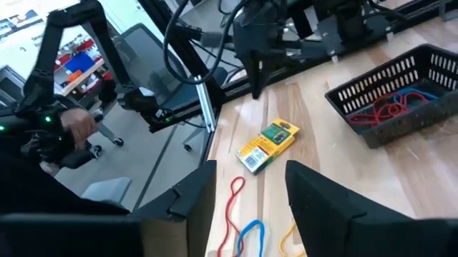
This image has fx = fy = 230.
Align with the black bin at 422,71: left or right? right
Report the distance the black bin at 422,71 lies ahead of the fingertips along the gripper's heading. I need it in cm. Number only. 25.9
